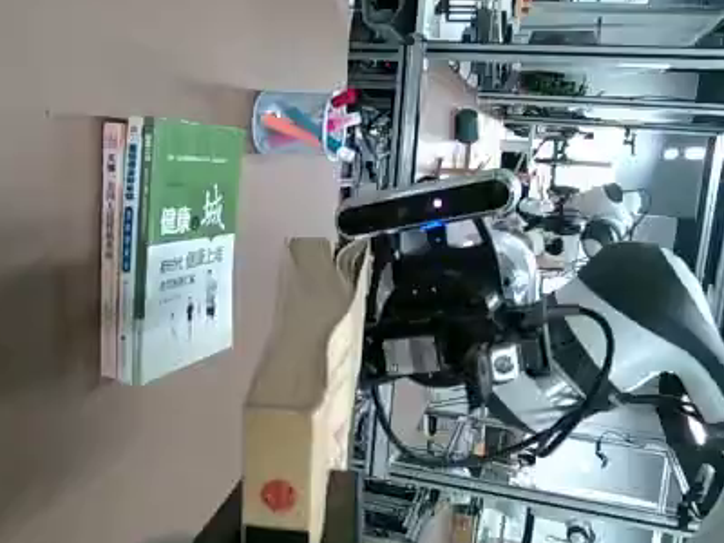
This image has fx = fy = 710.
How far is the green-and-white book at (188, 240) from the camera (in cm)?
68.9
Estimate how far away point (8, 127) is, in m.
0.498
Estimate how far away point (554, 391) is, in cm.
48.7
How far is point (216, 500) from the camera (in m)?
0.906
